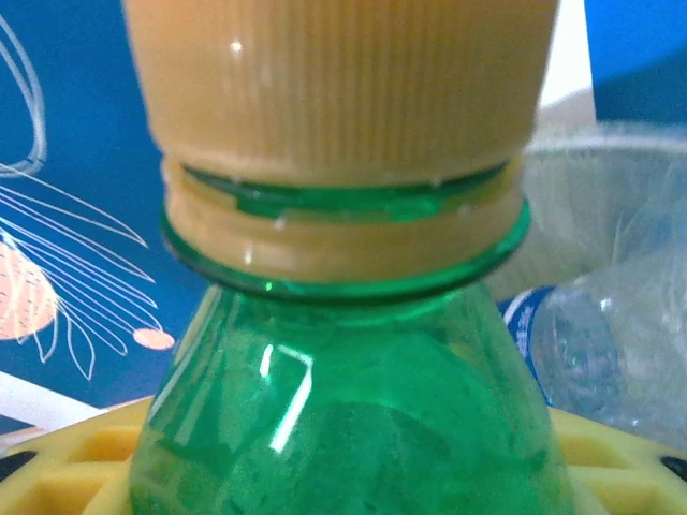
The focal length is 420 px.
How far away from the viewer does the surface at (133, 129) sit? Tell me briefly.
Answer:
The camera is 201mm from the surface at (133, 129).
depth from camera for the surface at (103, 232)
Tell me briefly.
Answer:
Its depth is about 258mm.
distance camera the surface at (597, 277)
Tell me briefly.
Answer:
Somewhere near 191mm.
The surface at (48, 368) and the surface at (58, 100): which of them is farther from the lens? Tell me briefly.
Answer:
The more distant is the surface at (48, 368).
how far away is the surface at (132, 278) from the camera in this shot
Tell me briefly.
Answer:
The depth is 295mm.
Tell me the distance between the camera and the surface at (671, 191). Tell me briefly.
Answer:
The camera is 158mm from the surface at (671, 191).
